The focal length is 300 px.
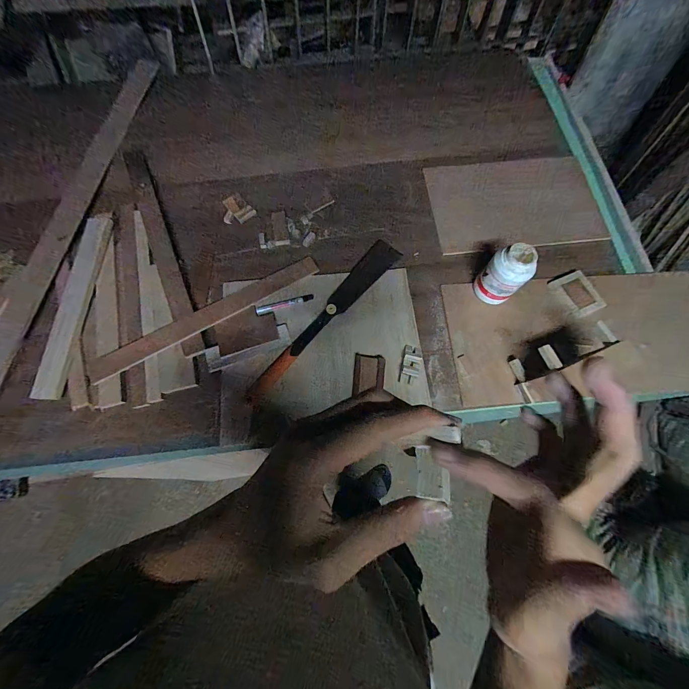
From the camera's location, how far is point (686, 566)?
0.912m

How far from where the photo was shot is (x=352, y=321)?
0.763 metres

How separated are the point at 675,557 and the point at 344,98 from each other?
2028mm

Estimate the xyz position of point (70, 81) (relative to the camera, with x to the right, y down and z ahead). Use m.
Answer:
(-1.211, -1.162, 1.343)

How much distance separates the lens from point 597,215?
919mm

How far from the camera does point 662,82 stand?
1405 mm

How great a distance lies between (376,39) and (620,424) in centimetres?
166.0

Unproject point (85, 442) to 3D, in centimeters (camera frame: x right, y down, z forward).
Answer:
(-61.3, 23.2, 72.0)

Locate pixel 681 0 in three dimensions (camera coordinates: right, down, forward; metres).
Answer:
(1.442, -1.473, 1.303)

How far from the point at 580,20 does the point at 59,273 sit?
2363mm

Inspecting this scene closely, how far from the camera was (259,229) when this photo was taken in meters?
0.860

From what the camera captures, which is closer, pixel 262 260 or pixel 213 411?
pixel 213 411

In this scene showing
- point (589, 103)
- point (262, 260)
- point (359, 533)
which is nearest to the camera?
point (359, 533)

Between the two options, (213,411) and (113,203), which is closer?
(213,411)

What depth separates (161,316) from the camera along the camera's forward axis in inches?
30.86

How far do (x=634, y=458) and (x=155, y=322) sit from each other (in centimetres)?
89.4

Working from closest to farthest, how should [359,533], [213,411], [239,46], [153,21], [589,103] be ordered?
[359,533] → [213,411] → [239,46] → [153,21] → [589,103]

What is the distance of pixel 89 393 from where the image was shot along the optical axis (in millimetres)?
712

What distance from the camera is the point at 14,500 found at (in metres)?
0.707

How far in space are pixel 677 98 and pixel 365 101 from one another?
1.386 m

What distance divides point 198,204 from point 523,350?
0.960m

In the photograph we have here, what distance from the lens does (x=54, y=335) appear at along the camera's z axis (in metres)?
0.733

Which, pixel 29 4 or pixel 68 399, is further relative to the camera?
pixel 29 4
